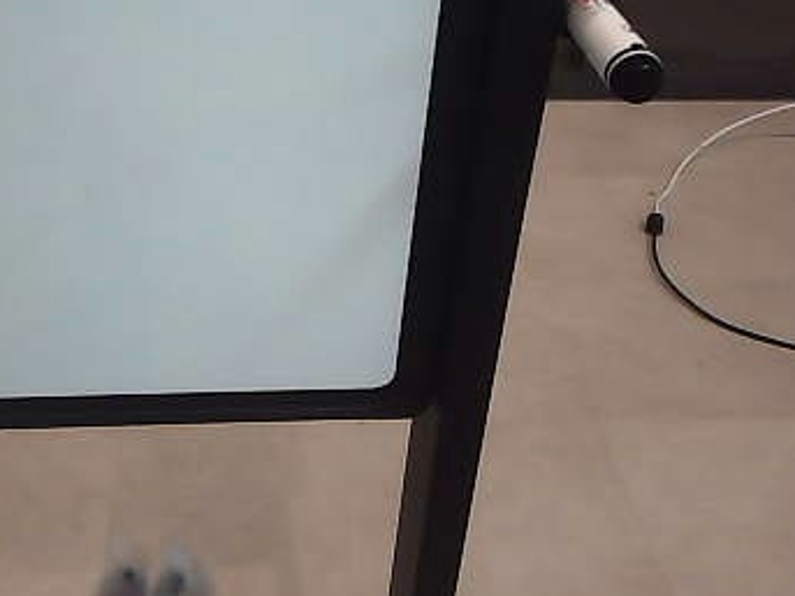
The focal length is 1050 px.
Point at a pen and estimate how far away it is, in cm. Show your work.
Location: (606, 38)
Endpoints: (581, 56), (625, 19)
Apparent size = sqrt((625 - 581)**2 + (56 - 19)**2) = 57 px
True size ~ 1.6 cm
Depth = focal length * true size / apparent size = 1050 * 1.6 / 57 = 29.5 cm
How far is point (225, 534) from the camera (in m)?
1.284
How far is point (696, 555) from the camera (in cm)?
120.3
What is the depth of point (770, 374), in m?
1.469
